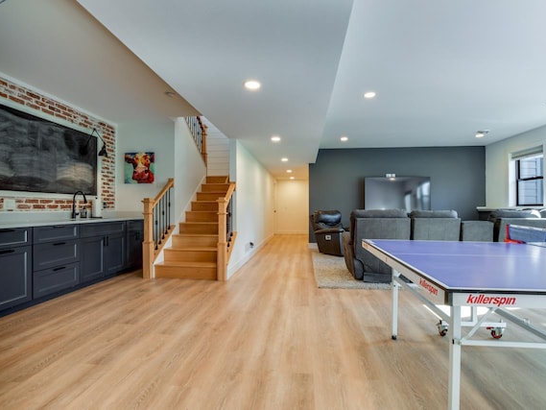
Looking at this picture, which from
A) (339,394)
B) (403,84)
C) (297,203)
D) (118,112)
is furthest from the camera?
(297,203)

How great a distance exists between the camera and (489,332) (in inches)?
89.2

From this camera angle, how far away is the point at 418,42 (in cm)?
255

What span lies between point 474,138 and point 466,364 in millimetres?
6165

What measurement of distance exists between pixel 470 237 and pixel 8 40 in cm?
552

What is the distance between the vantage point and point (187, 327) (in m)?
2.36

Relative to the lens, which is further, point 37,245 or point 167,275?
point 167,275

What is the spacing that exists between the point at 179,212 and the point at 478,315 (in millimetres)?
4297

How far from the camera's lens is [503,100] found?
4.03 metres

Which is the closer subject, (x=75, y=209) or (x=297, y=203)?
(x=75, y=209)

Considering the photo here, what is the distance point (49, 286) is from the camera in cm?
299

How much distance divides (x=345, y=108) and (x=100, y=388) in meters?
4.27

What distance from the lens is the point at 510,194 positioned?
6189 mm

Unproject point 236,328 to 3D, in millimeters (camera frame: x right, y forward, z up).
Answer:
(-309, 2357, -1049)

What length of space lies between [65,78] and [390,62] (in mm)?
3601

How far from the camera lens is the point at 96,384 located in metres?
1.61

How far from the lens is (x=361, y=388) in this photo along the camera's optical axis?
159cm

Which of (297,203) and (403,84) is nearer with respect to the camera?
(403,84)

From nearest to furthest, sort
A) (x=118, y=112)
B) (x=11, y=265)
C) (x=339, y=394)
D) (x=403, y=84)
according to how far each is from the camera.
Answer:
(x=339, y=394) → (x=11, y=265) → (x=403, y=84) → (x=118, y=112)

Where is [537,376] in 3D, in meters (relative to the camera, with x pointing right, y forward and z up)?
(1.61, 1.70, -1.05)

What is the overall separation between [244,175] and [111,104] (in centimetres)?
233

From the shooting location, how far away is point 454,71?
3124 mm

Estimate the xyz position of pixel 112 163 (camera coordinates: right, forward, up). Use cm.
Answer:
(-277, 480, 71)
